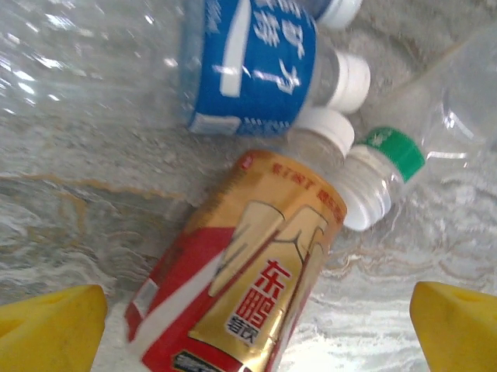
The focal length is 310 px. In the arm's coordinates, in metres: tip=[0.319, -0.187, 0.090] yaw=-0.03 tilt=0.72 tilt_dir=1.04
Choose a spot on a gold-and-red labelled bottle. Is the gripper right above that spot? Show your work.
Gold-and-red labelled bottle: pixel (248, 272)
Spot straight below the gripper: (242, 294)
Gap right in the picture: about 0.002 m
Gap up in the picture: about 0.007 m
Picture right, in the arm's axes = (cos(yaw), sin(yaw)) = (cos(-0.03), sin(-0.03)) = (1.000, -0.030)
Picture up, in the arm's axes = (-sin(yaw), cos(yaw)) = (0.030, 1.000)
Move = gap right * picture right + gap up * picture up = 0.002 * (1.000, -0.030) + 0.007 * (0.030, 1.000) = (0.002, 0.007) m
Goal = tip + move = (0.319, -0.187) + (0.002, 0.007) = (0.321, -0.180) m
Distance to move = sqrt(0.002^2 + 0.007^2) = 0.007 m
Lined up (within 0.02 m)? 0.007 < 0.02, so yes
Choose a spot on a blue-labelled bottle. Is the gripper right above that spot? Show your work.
Blue-labelled bottle: pixel (248, 61)
Spot straight below the gripper: (242, 294)
Gap right in the picture: about -0.001 m
Gap up in the picture: about 0.084 m
Picture right, in the arm's axes = (cos(yaw), sin(yaw)) = (cos(-0.03), sin(-0.03)) = (1.000, -0.030)
Picture up, in the arm's axes = (-sin(yaw), cos(yaw)) = (0.030, 1.000)
Move = gap right * picture right + gap up * picture up = -0.001 * (1.000, -0.030) + 0.084 * (0.030, 1.000) = (0.002, 0.084) m
Goal = tip + move = (0.319, -0.187) + (0.002, 0.084) = (0.321, -0.103) m
Distance to move = sqrt(0.002^2 + 0.084^2) = 0.084 m
Lined up (within 0.02 m)? 0.084 >= 0.02, so no
